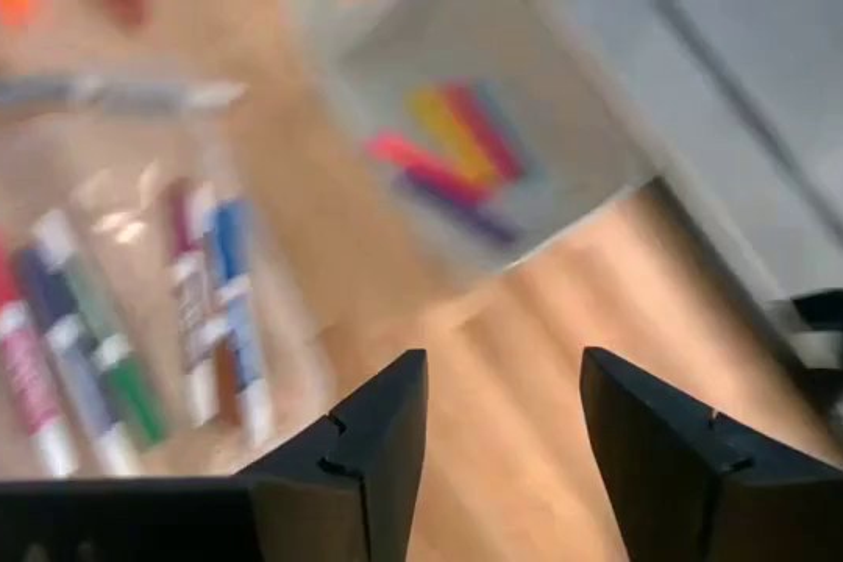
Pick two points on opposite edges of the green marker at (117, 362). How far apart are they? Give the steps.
True size ~ 14.1 cm
Opposite edges: (44, 217), (158, 443)
Size in pixels = sqrt((158 - 44)**2 + (443 - 217)**2) = 253 px
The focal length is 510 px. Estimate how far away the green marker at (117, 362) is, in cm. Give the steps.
Distance from the camera = focal length * true size / size in pixels = 510 * 14.1 / 253 = 28.4 cm
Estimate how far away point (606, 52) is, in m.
1.61
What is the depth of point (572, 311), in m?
0.35
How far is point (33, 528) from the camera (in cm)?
3.5
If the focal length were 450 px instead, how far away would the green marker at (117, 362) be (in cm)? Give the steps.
Distance from the camera = focal length * true size / size in pixels = 450 * 14.1 / 253 = 25.1 cm
